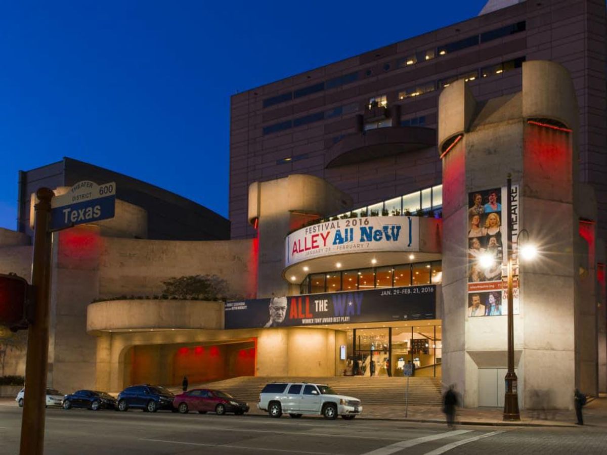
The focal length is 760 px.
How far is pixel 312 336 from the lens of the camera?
54.9 m

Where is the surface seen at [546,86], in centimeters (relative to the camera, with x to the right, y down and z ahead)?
(1252, -730, 3925)

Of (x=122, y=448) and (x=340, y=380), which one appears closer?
(x=122, y=448)

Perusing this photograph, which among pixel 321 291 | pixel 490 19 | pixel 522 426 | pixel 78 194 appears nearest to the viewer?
pixel 78 194

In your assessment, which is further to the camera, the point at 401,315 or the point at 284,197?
the point at 284,197

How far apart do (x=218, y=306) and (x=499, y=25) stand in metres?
43.5

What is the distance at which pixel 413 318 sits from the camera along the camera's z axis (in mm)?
45312

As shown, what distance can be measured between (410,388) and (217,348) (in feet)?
96.1

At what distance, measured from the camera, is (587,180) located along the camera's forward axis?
232 ft

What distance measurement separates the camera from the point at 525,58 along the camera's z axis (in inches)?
2997

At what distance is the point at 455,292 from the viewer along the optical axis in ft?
133

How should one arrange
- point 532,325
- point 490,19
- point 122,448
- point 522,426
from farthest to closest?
point 490,19 > point 532,325 > point 522,426 > point 122,448

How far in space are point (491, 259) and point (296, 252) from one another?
16.6 m

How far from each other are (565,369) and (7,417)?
2574cm

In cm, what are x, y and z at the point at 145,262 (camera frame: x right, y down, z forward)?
(-1342, 299, 6456)

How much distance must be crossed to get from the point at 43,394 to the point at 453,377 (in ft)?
114

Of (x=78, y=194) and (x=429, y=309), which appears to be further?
(x=429, y=309)

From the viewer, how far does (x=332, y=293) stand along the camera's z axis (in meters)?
50.5

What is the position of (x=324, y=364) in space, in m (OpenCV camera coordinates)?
(1.56, 9.94, 55.03)

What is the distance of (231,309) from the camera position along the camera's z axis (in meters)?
56.9

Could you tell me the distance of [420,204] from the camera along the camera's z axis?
1964 inches

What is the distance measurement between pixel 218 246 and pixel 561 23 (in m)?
40.6

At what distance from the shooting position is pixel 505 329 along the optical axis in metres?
37.6
